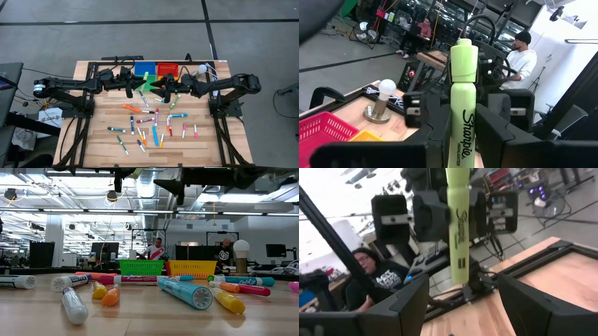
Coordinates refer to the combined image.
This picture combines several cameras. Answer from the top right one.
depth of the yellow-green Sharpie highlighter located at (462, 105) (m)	0.09
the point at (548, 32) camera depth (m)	3.82
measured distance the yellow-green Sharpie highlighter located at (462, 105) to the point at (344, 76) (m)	2.74
